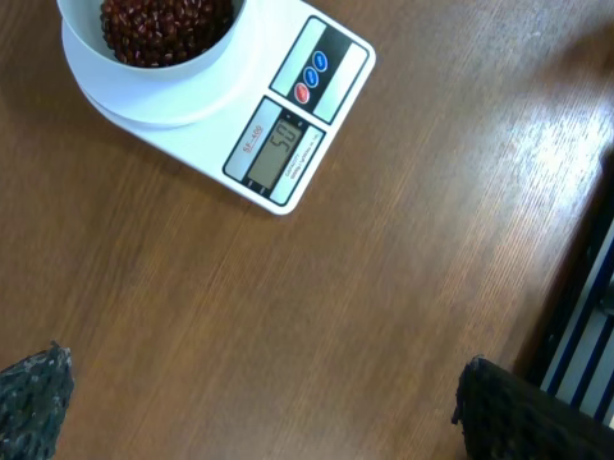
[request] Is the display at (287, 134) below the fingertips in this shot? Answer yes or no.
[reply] No.
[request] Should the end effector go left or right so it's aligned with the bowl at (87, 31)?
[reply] Left, that's it.
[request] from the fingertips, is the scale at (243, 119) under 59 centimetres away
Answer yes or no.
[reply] yes
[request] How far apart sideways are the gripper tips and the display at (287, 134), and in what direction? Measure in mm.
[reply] Maybe 12 millimetres right.
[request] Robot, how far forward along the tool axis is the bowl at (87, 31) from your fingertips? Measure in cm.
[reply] About 22.9 centimetres along the axis.
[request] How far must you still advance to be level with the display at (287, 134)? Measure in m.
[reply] The display at (287, 134): 0.248 metres.
